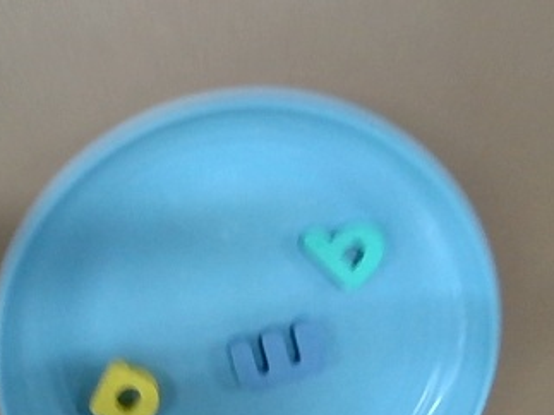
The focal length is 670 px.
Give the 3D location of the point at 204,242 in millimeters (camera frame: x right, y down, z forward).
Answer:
(-29, 14, 267)

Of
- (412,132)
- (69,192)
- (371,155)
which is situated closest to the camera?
(69,192)

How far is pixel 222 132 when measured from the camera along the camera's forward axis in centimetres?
25.3

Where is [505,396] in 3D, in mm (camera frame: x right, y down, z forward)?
(103, 87, 313)

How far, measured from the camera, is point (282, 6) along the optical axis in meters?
0.264

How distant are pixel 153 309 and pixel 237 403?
55 millimetres

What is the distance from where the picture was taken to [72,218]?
0.246 metres

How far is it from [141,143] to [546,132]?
0.569 ft

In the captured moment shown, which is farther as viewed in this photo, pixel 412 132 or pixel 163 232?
pixel 412 132

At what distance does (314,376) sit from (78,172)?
131 millimetres

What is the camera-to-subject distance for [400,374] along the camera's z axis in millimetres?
288

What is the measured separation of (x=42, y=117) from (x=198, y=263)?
8.4 cm

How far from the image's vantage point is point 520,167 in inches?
11.68

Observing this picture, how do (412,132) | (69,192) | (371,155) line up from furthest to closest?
(412,132), (371,155), (69,192)

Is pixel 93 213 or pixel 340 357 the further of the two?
pixel 340 357

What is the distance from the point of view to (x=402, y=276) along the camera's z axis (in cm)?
28.1

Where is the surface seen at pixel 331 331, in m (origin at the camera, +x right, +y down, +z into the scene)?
(0.022, 0.052, 0.283)

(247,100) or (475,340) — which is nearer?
(247,100)

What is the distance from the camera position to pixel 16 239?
23.3 centimetres

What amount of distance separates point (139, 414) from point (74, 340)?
0.131 feet

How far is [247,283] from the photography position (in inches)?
10.76

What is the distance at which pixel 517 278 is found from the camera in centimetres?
30.5

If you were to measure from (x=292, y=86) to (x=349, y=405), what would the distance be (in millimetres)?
137
